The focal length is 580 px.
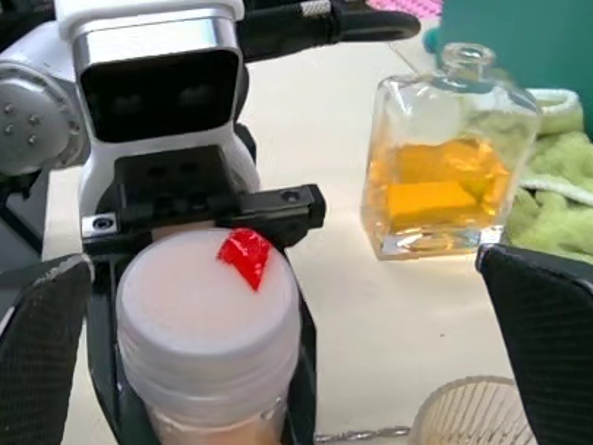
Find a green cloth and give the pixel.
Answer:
(584, 196)

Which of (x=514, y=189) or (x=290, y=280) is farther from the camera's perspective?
(x=514, y=189)

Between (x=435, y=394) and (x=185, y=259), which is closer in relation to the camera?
(x=185, y=259)

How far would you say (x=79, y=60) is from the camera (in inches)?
5.31

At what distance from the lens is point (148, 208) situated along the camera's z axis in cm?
16.5

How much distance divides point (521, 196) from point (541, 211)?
23mm

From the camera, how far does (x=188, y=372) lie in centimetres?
10.6

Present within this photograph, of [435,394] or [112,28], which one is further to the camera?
[435,394]

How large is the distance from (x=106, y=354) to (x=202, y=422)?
1.96 inches

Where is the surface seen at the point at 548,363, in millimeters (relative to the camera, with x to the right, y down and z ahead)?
(36, 20, 86)

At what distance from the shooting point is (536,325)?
3.52 inches

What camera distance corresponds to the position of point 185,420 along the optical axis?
114 mm

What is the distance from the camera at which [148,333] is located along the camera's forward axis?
4.20 inches

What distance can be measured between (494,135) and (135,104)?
274 millimetres

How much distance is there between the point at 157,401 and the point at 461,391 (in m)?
0.146

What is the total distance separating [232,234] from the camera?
12.3 cm

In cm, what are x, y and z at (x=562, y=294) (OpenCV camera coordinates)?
(3.6, 1.0, 8.2)

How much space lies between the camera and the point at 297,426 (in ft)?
0.495
